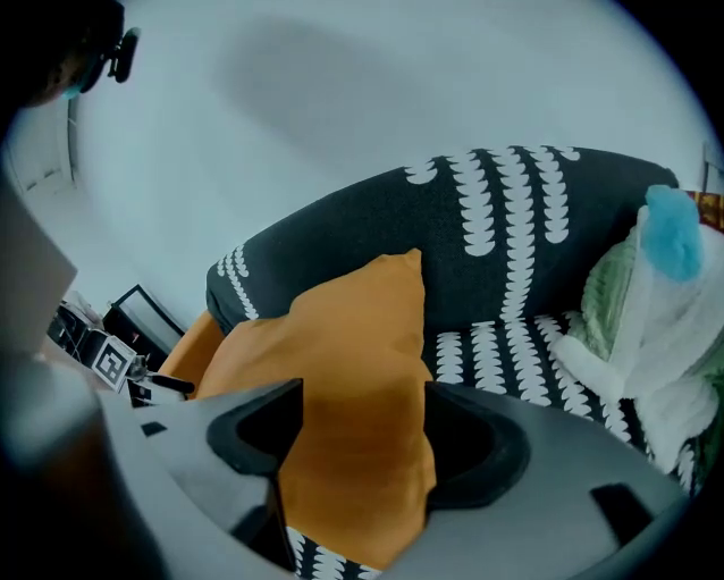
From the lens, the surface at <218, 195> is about 352 millimetres away.
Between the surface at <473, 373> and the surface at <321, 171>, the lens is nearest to the surface at <473, 373>.
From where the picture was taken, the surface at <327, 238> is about 298 millimetres away.
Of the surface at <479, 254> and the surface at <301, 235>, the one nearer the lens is the surface at <479, 254>.
